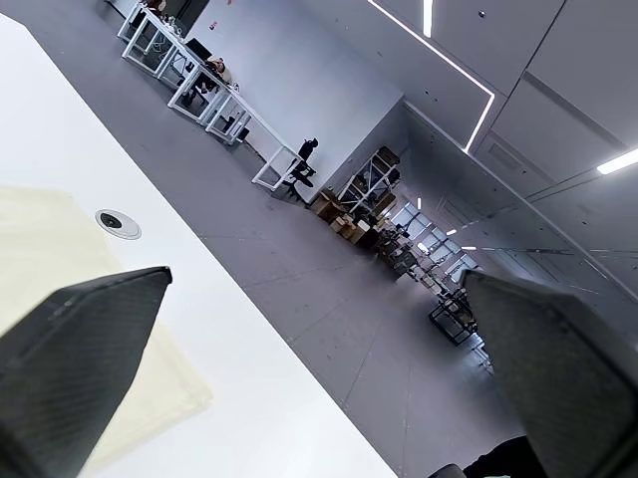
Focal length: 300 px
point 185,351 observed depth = 34.8 centimeters
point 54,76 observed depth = 62.2 centimeters
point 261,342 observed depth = 45.7 centimeters
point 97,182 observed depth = 46.0 centimeters
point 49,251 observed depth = 31.5 centimeters
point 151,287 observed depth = 8.6 centimeters
